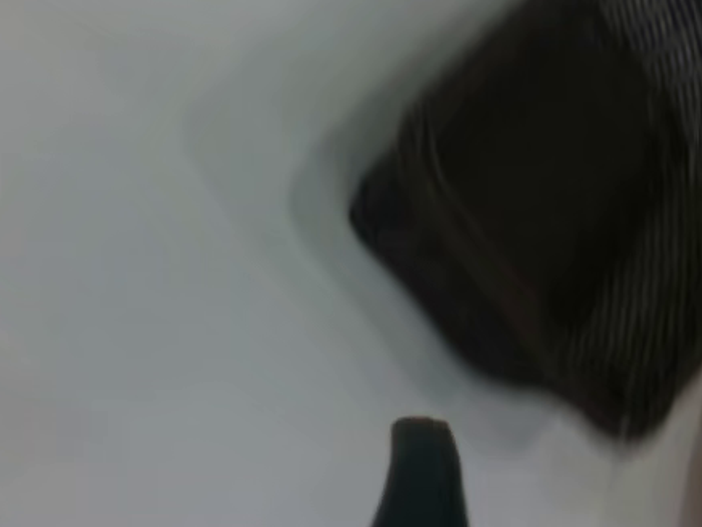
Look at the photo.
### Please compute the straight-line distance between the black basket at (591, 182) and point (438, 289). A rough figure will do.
I'd say 156 mm.

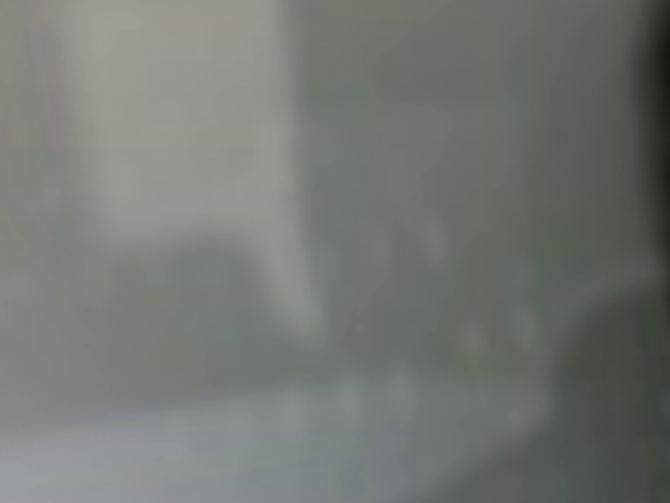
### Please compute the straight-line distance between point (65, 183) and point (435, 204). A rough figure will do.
I'd say 36 mm.

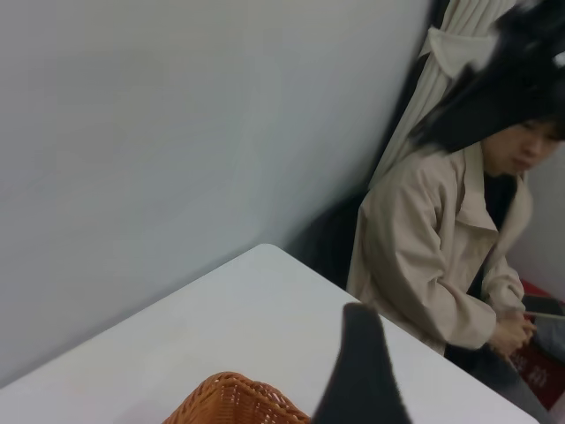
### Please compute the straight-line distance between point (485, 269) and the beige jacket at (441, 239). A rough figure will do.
I'd say 227 mm.

